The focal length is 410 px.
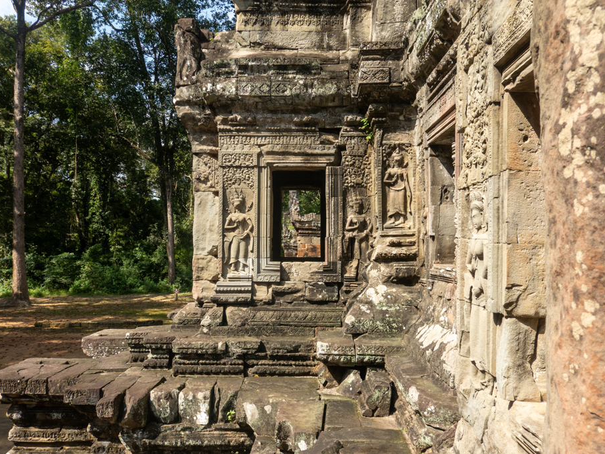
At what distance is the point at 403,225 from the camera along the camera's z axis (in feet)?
17.3

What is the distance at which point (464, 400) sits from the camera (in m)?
2.72

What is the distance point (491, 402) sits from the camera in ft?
7.87

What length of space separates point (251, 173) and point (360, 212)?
1622 mm

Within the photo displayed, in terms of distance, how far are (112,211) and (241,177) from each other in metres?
14.8

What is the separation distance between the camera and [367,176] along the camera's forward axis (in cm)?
566

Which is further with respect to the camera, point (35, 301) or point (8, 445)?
point (35, 301)

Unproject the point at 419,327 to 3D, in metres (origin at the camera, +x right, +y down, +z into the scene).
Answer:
(1.26, 1.08, 4.43)

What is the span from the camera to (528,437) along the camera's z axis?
2.00m

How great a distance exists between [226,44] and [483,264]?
5.16 metres

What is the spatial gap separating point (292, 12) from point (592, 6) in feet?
18.7

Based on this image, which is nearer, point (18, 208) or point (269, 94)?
point (269, 94)

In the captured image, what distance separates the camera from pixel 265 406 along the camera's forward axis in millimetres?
4311

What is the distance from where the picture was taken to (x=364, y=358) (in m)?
4.37

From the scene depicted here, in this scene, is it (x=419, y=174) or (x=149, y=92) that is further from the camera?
(x=149, y=92)

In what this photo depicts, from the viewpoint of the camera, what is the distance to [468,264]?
2.78 meters

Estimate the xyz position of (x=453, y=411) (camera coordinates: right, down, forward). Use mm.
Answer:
(1057, 1289, 2875)

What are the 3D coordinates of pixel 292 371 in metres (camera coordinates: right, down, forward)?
(-0.12, 1.79, 5.09)

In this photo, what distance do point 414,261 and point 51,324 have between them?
972 cm

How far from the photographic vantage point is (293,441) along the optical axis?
3.51 metres

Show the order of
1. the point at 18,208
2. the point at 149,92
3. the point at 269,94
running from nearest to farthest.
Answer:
the point at 269,94, the point at 18,208, the point at 149,92

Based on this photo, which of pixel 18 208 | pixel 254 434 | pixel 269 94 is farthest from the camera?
pixel 18 208

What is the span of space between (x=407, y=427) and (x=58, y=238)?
59.5 ft
